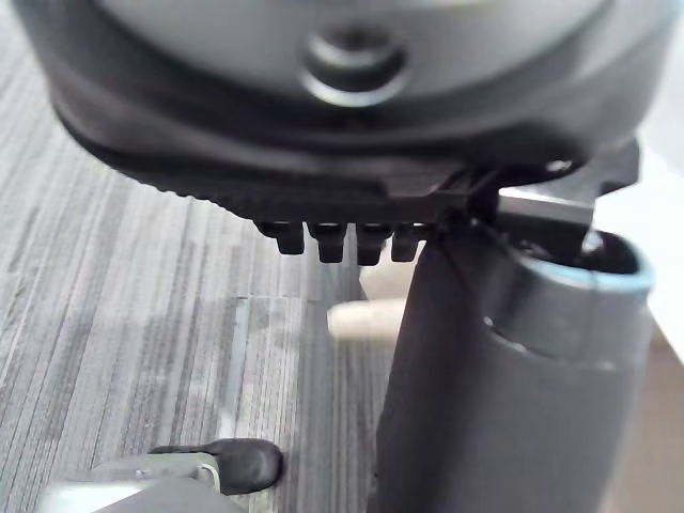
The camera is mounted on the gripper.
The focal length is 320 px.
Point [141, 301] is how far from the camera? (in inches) Point [141, 301] sits about 21.5 inches away.
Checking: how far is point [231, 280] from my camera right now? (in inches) I'd say 24.1 inches.
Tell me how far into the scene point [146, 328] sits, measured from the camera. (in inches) The depth is 20.9 inches.
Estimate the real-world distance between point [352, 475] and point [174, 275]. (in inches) Straight line: 18.6 inches.
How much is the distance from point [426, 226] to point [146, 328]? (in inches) Approximately 23.3 inches.
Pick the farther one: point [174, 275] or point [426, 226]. The more distant is point [174, 275].
